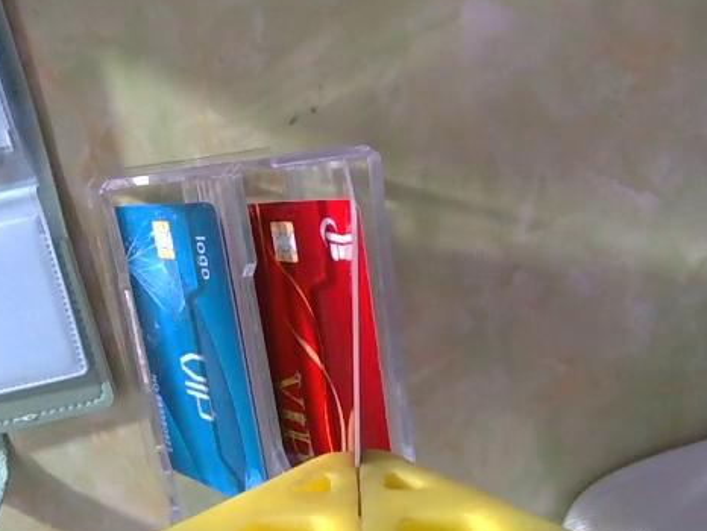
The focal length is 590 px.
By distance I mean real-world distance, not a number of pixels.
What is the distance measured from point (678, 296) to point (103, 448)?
0.213 m

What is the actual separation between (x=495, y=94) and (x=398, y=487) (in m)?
0.149

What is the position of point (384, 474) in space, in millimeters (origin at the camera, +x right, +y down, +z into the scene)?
(4, 29, 82)

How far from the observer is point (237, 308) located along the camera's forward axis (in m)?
0.149

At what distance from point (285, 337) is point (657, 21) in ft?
0.525

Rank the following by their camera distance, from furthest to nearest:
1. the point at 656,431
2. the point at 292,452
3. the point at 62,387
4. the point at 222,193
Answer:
the point at 656,431 → the point at 62,387 → the point at 292,452 → the point at 222,193

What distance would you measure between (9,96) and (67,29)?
1.04 inches

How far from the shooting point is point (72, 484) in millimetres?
206

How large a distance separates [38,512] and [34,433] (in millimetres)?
30

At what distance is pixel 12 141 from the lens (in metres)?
0.172

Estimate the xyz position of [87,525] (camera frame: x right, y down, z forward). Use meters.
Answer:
(-0.095, 0.093, 0.210)

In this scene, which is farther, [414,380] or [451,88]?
[414,380]

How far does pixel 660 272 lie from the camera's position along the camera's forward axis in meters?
0.214

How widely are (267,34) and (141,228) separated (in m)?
0.072

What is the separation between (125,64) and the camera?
7.05 inches

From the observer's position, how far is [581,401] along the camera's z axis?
22.2 centimetres

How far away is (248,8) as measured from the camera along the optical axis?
18.0cm

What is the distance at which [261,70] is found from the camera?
18.4cm

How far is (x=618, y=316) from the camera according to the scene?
216 mm

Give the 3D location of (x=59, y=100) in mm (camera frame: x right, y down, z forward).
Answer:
(-91, -51, 179)

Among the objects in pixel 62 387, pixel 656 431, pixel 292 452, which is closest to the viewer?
pixel 292 452

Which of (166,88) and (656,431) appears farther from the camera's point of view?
(656,431)

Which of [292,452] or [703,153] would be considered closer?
[292,452]
